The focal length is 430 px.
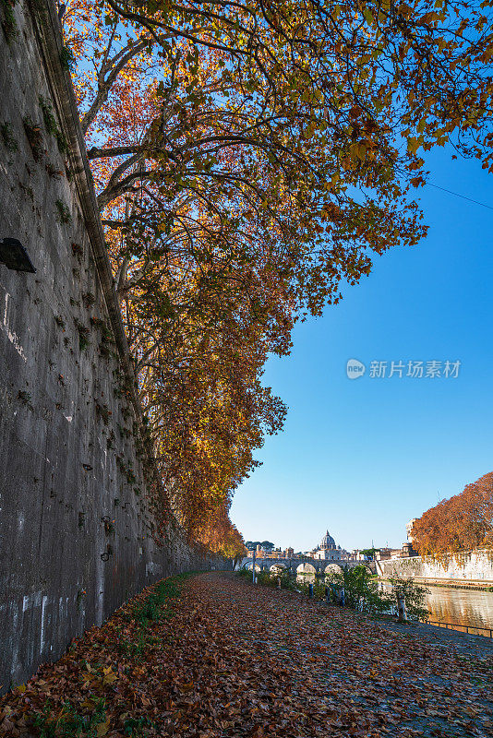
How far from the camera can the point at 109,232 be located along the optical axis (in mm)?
16078

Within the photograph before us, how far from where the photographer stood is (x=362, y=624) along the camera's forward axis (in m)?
12.5

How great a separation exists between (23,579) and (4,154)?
3856 millimetres

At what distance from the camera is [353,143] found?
533cm

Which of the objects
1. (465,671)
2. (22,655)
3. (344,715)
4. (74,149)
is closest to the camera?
(22,655)

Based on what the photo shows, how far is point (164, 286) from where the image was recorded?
16891 mm

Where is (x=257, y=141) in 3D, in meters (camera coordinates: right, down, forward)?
(0.19, -4.04, 7.68)

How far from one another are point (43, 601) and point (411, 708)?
14.8ft

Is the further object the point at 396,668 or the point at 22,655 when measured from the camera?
the point at 396,668

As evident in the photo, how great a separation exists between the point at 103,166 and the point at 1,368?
47.3ft

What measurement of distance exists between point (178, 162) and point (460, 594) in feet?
176

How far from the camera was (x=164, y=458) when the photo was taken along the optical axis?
2130 centimetres

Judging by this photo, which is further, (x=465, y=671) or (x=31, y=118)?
(x=465, y=671)

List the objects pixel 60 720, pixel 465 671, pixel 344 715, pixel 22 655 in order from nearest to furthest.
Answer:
pixel 60 720, pixel 22 655, pixel 344 715, pixel 465 671

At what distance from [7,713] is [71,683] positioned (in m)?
1.24

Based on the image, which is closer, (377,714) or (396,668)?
(377,714)

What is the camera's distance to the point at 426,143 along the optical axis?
5.52 metres

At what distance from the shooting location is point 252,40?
6039mm

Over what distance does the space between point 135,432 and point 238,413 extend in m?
5.74

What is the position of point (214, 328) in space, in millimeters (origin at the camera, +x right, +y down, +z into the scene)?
(-1102, -1389, 14961)

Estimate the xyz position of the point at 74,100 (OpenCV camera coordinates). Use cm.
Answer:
(-231, -361, 581)

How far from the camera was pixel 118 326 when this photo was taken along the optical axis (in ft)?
33.4

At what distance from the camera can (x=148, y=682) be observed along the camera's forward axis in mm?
5129
